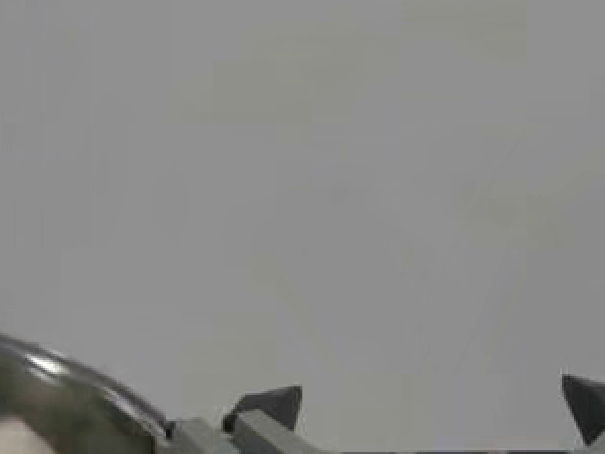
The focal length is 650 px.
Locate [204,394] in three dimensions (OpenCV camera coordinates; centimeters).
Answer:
(-9.1, 16.0, 63.3)

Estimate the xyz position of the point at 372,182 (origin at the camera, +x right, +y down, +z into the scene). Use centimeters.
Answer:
(6.7, -4.1, 60.4)

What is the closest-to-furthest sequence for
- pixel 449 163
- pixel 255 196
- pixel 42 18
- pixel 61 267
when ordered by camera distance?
1. pixel 449 163
2. pixel 255 196
3. pixel 61 267
4. pixel 42 18

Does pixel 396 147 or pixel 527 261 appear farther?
pixel 396 147

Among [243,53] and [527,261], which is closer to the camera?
[527,261]

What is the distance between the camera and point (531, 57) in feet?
1.820

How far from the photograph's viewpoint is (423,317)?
548 millimetres

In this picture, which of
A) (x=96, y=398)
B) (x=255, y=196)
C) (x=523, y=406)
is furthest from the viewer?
(x=255, y=196)

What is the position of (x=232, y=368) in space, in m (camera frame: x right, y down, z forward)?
(-0.064, 0.135, 0.626)

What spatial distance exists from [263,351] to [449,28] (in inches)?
13.88

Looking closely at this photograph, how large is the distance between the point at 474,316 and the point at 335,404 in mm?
146

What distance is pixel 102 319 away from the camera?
2.333ft

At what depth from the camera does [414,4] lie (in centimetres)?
63.0

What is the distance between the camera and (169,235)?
2.293 feet

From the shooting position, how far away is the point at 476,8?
1.950ft

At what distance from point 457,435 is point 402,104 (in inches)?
12.02

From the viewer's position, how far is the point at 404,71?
0.619 metres

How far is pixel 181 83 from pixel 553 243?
44.5cm

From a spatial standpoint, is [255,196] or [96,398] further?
[255,196]

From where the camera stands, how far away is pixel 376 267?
0.581m

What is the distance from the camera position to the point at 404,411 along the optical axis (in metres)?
0.536

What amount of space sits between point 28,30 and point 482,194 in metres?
0.638

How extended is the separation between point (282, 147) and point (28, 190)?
0.333 m
